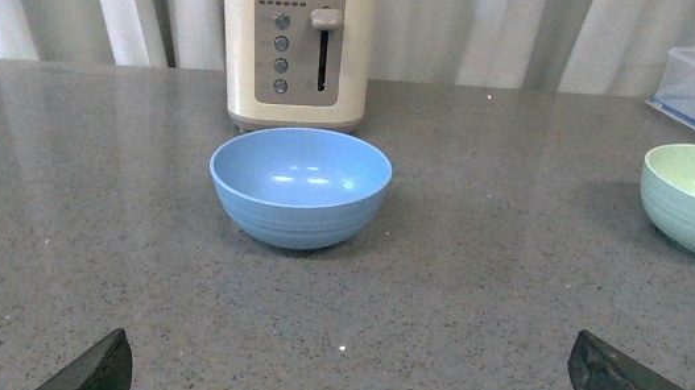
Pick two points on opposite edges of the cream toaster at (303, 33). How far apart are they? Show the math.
Real size ~ 14.1 cm
Edge pixels: (226, 32), (371, 34)
Size in the image = sqrt((371 - 226)**2 + (34 - 32)**2) = 145 px
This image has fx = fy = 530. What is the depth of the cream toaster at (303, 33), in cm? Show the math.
Distance = focal length * real size / size in the image = 530 * 14.1 / 145 = 51.5 cm
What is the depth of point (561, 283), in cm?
36.7
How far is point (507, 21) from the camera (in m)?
0.72
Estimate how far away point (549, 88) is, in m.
0.78
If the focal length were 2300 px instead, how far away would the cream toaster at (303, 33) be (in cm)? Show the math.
Distance = focal length * real size / size in the image = 2300 * 14.1 / 145 = 223.7 cm
